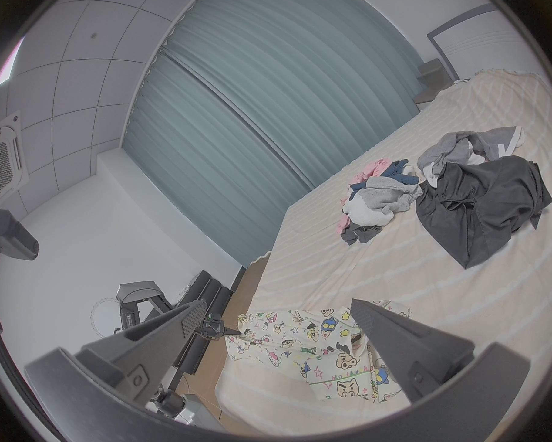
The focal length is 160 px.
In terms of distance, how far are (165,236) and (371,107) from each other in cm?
272.7

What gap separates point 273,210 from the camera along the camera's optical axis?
6.102 ft

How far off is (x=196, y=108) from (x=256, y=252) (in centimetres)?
200.7

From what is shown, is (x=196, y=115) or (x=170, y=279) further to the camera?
(x=170, y=279)

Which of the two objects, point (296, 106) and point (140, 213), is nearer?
point (296, 106)

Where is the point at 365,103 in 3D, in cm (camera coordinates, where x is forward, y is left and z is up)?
(107.4, -79.5, 103.8)

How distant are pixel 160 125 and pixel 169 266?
1.795m

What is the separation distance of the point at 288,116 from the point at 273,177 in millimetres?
622

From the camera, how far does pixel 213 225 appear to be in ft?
7.073

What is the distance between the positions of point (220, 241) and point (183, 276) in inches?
29.22

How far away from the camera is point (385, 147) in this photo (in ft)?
2.821

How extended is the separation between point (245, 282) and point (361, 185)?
6.665ft

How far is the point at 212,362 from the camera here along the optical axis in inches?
45.38

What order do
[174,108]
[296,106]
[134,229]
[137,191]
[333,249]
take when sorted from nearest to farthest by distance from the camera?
[333,249], [296,106], [174,108], [134,229], [137,191]

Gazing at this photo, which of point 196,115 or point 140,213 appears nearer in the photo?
point 196,115

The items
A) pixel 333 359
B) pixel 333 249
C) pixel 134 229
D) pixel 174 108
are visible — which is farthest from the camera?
pixel 134 229

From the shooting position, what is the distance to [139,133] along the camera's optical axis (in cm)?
157.2

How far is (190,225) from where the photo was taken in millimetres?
2150

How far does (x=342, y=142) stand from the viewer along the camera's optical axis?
130.8cm

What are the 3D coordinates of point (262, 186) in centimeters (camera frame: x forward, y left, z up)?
(172.3, 15.3, 38.3)

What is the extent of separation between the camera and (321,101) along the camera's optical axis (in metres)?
1.155

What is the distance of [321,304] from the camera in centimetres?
43.2

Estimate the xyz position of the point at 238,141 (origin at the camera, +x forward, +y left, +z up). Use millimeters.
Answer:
(1493, 383, 817)
